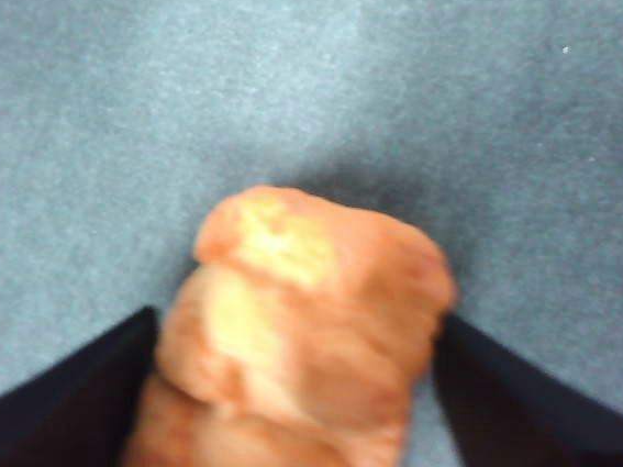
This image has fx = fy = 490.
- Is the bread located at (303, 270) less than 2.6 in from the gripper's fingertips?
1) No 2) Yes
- 2
